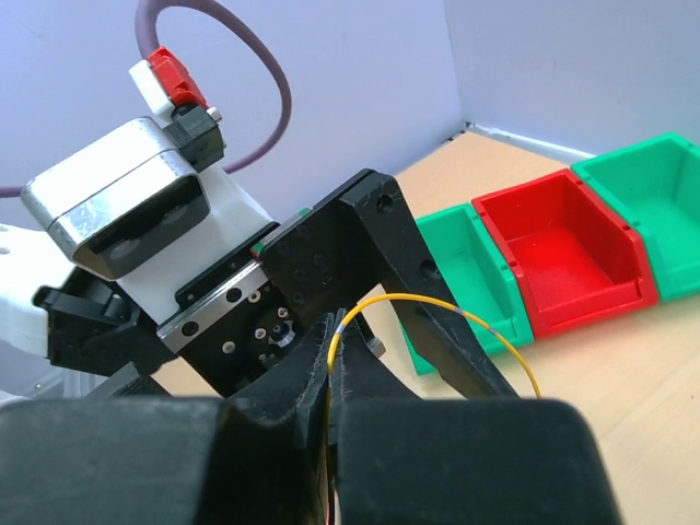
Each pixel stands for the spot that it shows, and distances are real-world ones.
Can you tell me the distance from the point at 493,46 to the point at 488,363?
2.164ft

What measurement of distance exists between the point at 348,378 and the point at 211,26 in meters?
0.621

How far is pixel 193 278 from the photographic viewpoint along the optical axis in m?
0.163

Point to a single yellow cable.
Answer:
[436,302]

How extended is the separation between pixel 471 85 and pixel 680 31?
358 mm

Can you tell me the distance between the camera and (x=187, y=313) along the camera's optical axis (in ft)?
0.532

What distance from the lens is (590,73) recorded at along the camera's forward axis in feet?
1.849

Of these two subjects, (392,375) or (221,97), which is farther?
(221,97)

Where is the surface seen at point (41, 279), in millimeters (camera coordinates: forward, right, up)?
(240, -175, -8)

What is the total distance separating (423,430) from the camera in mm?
32

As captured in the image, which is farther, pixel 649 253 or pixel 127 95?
pixel 127 95

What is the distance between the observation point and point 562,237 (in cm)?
52.5

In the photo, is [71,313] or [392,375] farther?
[71,313]

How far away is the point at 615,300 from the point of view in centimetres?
40.9

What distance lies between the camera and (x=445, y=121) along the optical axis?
82.6 cm

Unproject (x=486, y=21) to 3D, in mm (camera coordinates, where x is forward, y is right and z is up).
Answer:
(660, 207, 377)

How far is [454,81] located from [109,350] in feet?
2.453

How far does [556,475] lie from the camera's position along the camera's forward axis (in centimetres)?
3.0
